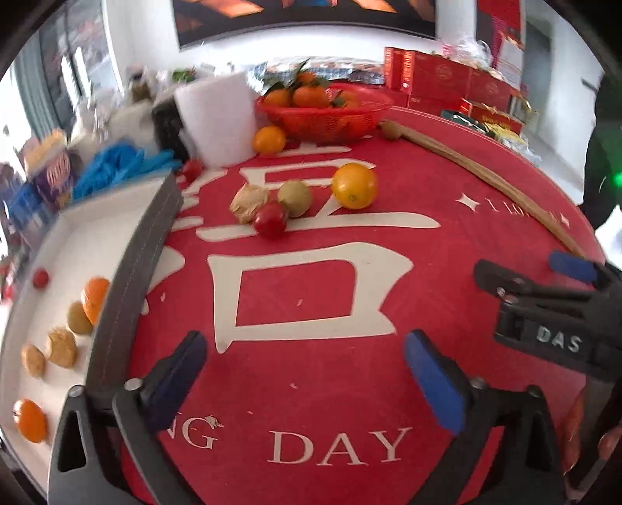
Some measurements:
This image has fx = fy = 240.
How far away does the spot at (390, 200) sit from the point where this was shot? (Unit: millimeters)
177 millimeters.

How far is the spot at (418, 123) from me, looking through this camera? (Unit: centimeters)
29.5 centimeters.

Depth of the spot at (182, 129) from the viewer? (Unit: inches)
7.6 inches.

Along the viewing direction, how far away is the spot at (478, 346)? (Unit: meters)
0.102 meters.

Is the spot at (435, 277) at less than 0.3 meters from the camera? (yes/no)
Yes.

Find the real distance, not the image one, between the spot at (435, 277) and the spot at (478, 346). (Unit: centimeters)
5.1 centimeters.

